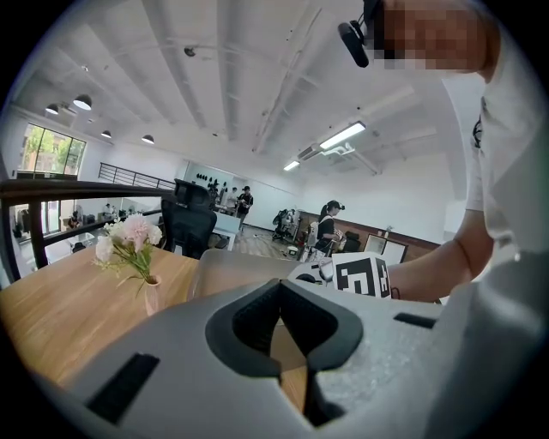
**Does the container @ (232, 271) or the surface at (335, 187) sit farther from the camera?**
the surface at (335, 187)

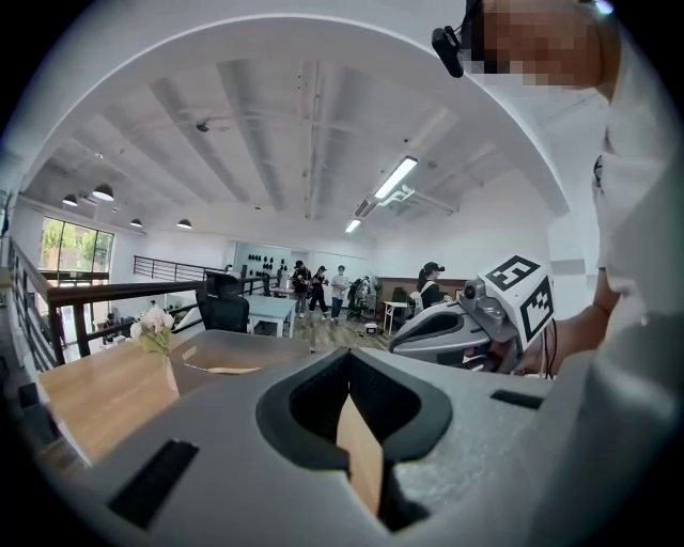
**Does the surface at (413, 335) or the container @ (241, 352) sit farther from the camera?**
the container @ (241, 352)

